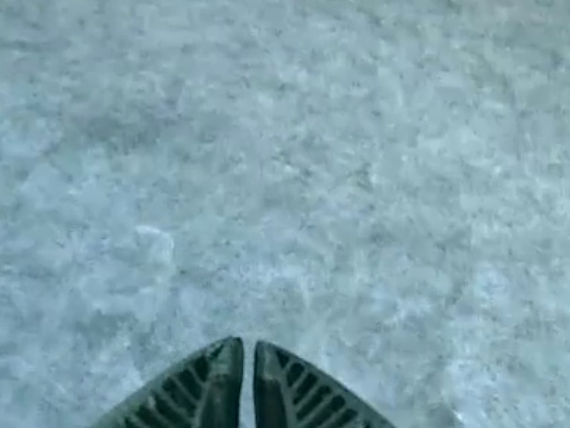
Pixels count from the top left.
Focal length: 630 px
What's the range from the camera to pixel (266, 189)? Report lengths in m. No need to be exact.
0.19 metres
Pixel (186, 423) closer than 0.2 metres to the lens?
Yep
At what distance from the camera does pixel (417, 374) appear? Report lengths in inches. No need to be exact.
6 inches
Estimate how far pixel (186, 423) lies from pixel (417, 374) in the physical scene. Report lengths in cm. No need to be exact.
8 centimetres
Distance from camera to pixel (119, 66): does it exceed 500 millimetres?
Nope
